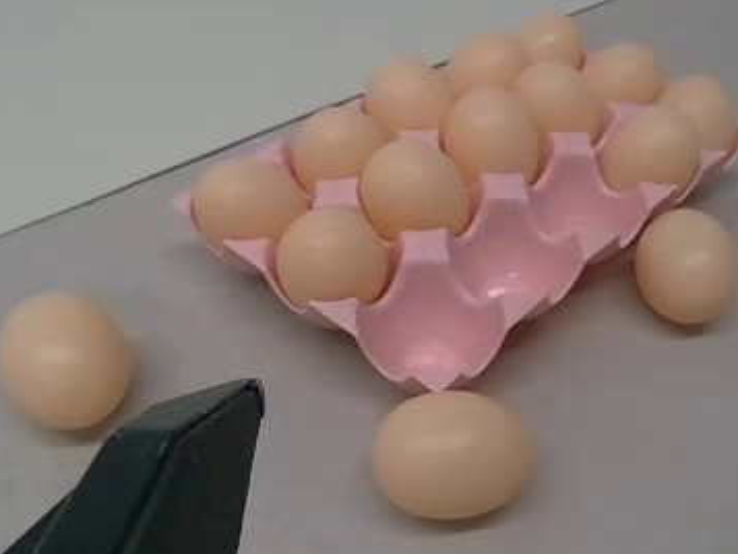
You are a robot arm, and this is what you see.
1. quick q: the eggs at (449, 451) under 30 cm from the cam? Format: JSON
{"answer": true}
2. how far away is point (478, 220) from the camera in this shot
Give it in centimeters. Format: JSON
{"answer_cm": 30.3}
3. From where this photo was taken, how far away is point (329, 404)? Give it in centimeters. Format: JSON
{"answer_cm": 26.9}
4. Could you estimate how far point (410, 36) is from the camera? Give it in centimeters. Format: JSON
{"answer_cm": 48.4}
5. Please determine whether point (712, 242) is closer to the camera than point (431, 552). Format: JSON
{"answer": false}
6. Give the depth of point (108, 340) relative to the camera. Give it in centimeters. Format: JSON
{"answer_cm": 26.2}
